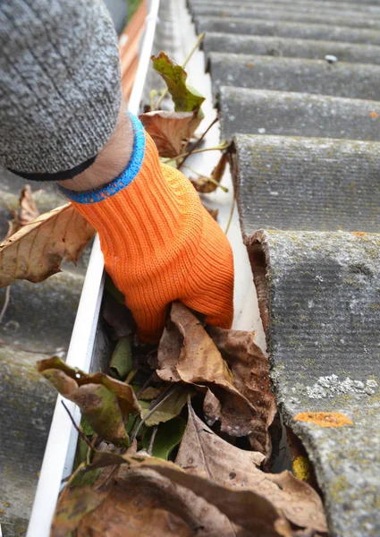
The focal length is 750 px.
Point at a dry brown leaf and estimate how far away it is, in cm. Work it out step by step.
Pixel: (247, 474)
Edges: (182, 438), (325, 523)
Apparent span = sqrt((325 - 182)^2 + (523 - 438)^2) = 166 px
Real span ≈ 9.8 cm
Depth = focal length * real span / apparent span = 750 * 9.8 / 166 = 44.3 cm
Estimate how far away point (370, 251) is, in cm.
51.1
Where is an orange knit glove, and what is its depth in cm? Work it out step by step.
Pixel: (160, 241)
Edges: (131, 115), (208, 323)
Apparent span = sqrt((208 - 131)^2 + (323 - 115)^2) = 222 px
Real span ≈ 14.7 cm
Depth = focal length * real span / apparent span = 750 * 14.7 / 222 = 49.7 cm
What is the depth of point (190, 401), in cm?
50.5
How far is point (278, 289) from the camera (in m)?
0.48
